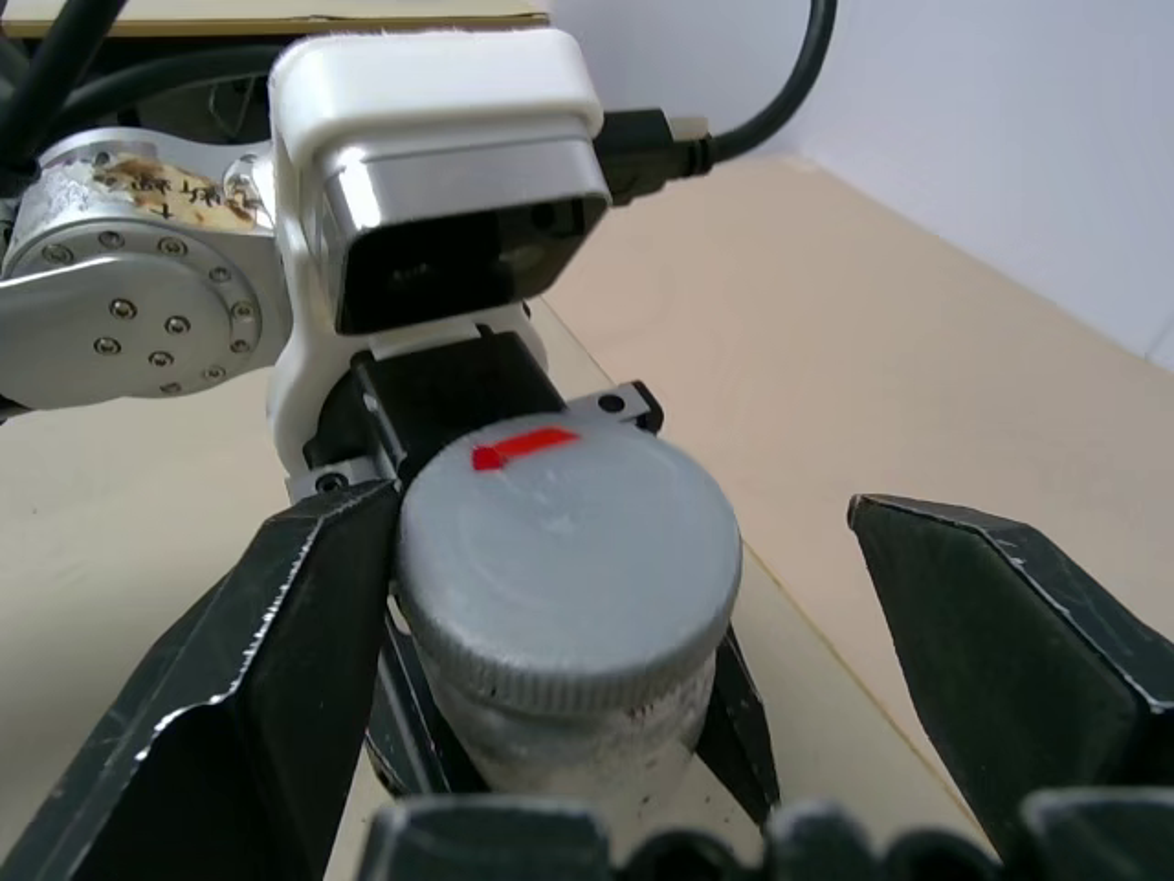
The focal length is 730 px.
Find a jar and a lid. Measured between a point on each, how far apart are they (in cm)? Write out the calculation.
Jar: pixel (562, 724), depth ≈ 8.7 cm
Lid: pixel (565, 546), depth ≈ 9.6 cm
Gap across the image ≈ 2.0 cm
Depth gap = 9.6 − 8.7 = 0.9 cm
Total distance = √(gap across the image² + depth gap²) = √(2.0² + 0.9²) = 2.2 cm
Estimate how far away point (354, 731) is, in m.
0.078
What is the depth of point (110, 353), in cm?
16.9
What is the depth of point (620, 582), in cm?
9.2
